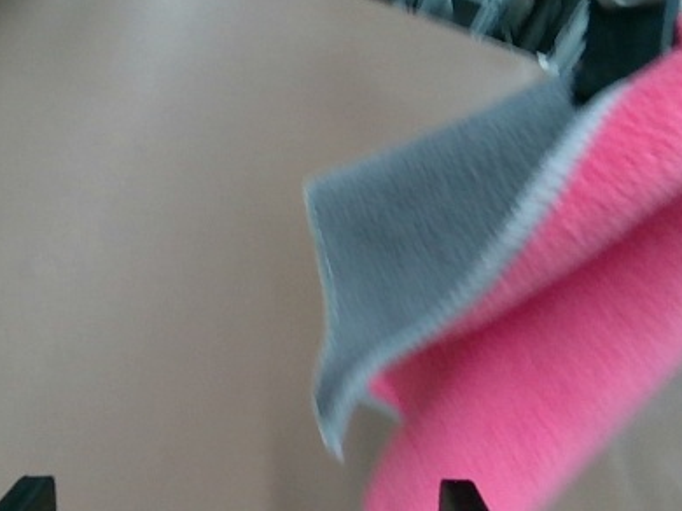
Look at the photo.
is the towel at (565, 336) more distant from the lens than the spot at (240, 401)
no
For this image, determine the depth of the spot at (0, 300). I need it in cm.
The depth is 51.7 centimeters.
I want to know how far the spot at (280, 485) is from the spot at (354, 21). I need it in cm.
Around 89.2 centimeters.
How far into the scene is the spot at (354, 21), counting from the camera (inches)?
The spot at (354, 21) sits about 46.7 inches away.
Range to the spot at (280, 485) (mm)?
It's roughly 516 millimeters from the lens.
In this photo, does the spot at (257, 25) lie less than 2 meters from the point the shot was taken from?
yes
